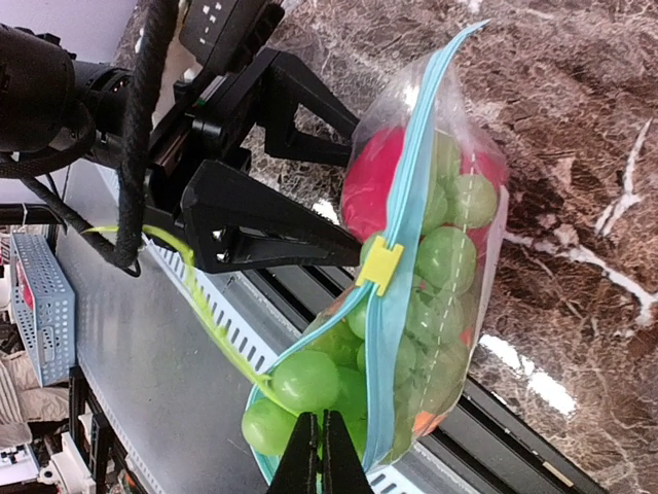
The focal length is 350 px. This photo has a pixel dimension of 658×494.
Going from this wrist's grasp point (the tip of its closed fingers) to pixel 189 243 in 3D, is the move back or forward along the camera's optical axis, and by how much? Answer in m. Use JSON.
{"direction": "forward", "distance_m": 0.051}

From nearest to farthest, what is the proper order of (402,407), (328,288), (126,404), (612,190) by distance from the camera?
(402,407)
(612,190)
(328,288)
(126,404)

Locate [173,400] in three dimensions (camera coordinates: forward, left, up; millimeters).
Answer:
(350, 165, -173)

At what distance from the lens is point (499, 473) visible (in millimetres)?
172

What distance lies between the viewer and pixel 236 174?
0.13 meters

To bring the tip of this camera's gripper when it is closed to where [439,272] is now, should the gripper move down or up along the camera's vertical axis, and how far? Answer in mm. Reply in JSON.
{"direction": "up", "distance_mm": 44}

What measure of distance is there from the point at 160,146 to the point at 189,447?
0.36 meters

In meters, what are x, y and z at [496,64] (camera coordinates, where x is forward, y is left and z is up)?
(0.167, -0.102, 0.106)

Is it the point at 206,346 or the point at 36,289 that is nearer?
the point at 206,346

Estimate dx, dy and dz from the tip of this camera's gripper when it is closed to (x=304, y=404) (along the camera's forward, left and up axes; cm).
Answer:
(-0.1, 0.4, 0.8)

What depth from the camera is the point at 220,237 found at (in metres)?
0.15

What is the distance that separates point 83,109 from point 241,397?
25.4 cm

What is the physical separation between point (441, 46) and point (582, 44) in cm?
8.7

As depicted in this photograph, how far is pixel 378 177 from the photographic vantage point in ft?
0.43

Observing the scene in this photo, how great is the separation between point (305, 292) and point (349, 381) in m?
0.14

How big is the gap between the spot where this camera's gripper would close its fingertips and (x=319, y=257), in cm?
7.8

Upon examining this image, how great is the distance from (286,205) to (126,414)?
19.20 inches

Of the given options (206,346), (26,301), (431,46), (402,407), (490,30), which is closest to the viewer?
(402,407)

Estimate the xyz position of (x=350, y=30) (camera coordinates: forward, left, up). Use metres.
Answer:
(0.216, -0.022, 0.153)

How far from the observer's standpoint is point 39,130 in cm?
11.5

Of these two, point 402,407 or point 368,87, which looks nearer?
point 402,407

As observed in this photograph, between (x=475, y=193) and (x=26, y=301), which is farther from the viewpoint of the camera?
(x=26, y=301)

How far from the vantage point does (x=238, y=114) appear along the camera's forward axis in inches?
5.84

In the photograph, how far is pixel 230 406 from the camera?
0.968 ft

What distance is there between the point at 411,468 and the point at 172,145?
9.45 inches

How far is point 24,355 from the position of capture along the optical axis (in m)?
1.31

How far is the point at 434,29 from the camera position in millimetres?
184
